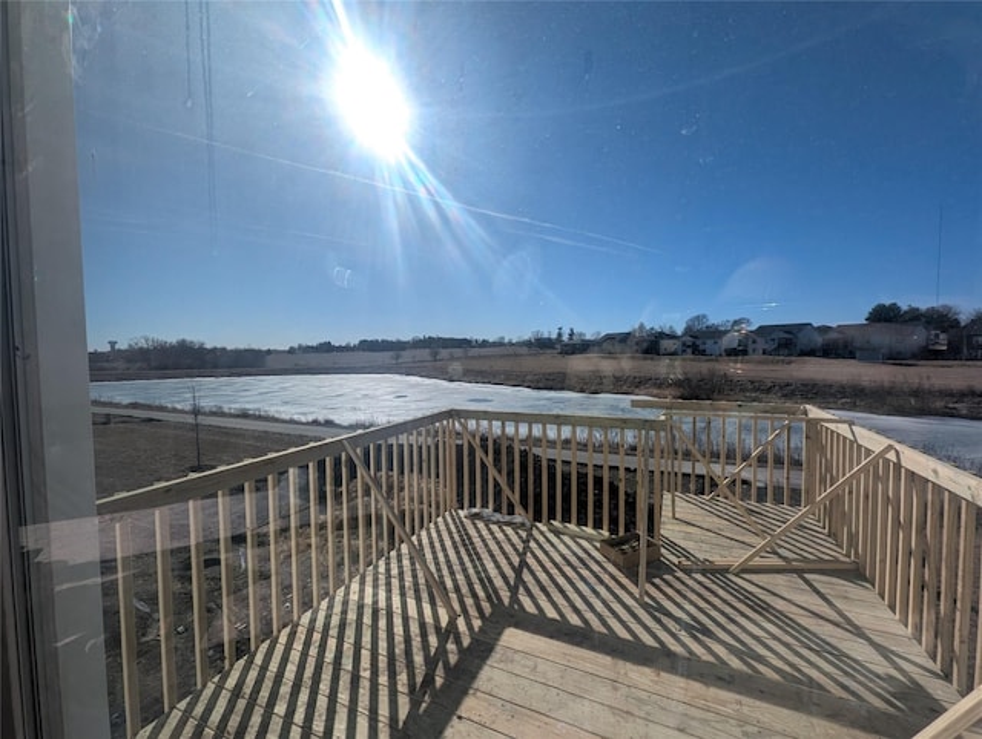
est. length of the railing baluster located at column 164, row 607: 0.90m.
the railing baluster located at column 164, row 607 observed depth: 2.26m.
